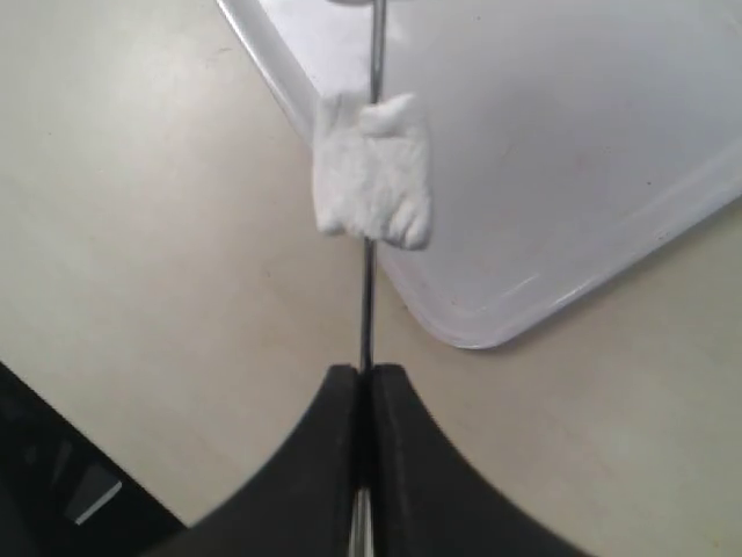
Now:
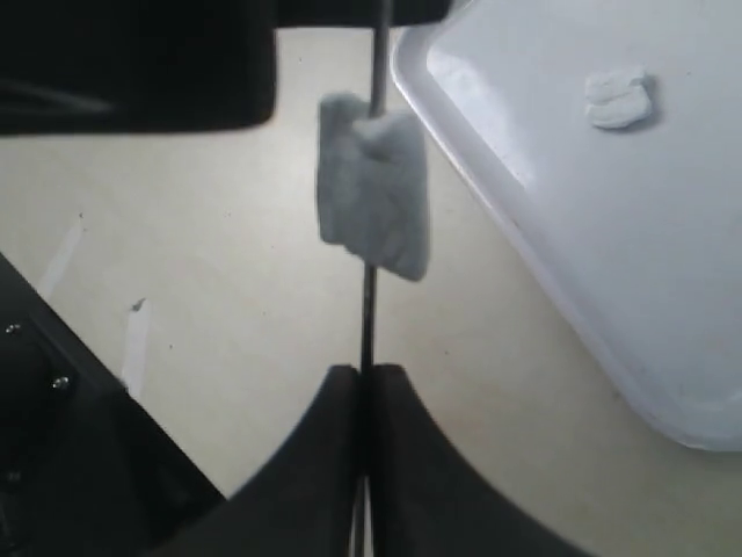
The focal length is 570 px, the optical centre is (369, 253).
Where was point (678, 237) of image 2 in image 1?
[460, 170]
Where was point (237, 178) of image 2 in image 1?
[53, 92]
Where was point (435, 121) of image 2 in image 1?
[256, 45]
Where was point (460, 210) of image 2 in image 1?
[280, 138]
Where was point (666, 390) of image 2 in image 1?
[442, 302]
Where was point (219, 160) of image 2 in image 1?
[33, 72]
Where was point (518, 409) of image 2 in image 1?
[326, 322]
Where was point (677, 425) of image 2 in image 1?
[448, 330]
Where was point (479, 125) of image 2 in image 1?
[298, 53]
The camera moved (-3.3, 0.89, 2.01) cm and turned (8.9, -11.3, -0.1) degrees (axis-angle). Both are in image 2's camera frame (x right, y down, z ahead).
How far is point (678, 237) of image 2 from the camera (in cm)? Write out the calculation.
Same point in image 1: (460, 170)
Lens distortion: small
Corrected for the turn = (460, 170) rotated by (-8.9, 11.3, 0.1) degrees = (579, 258)
Parallax in x = 579 − 678 = -99 px
Pixels from centre = 579 − 369 = 210 px
Depth = (focal length × move right − pixels from centre × move ahead) / parallax = (570 × (-3.3) − 210 × 2.01) / (-99) = (-1881 − 422.1) / (-99) = -2303.1 / (-99) = 23.3 cm
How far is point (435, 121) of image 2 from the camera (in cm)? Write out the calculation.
Same point in image 1: (256, 45)
Lens distortion: small
Corrected for the turn = (256, 45) rotated by (-8.9, 11.3, 0.1) degrees = (373, 144)
Parallax in x = 373 − 435 = -62 px
Pixels from centre = 373 − 369 = 4 px
Depth = (focal length × move right − pixels from centre × move ahead) / parallax = (570 × (-3.3) − 4 × 2.01) / (-62) = (-1881 − 8.04) / (-62) = -1889.04 / (-62) = 30.5 cm
